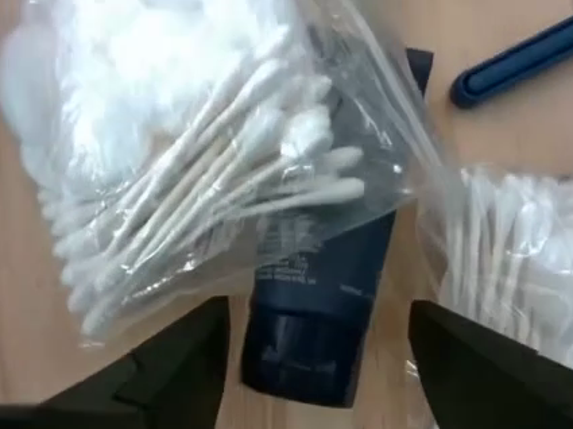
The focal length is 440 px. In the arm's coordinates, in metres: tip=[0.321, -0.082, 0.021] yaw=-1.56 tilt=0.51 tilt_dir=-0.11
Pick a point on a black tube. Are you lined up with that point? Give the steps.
Black tube: at (312, 312)
Going straight down, the gripper lands at: (321, 316)
Offset right in the picture ≈ -0.005 m
Offset up in the picture ≈ 0.001 m
Picture right, in the arm's axes = (cos(yaw), sin(yaw)) = (cos(-1.56), sin(-1.56)) = (0.011, -1.000)
Picture up, in the arm's axes = (-sin(yaw), cos(yaw)) = (1.000, 0.011)
Move = offset right × picture right + offset up × picture up = -0.005 × (0.011, -1.000) + 0.001 × (1.000, 0.011) = (0.001, 0.005) m
Target = tip + move = (0.321, -0.082) + (0.001, 0.005) = (0.322, -0.077) m
Length of the move = √(0.001² + 0.005²) = 0.005 m
Lined up (within 0.02 m)? 0.005 < 0.02, so yes
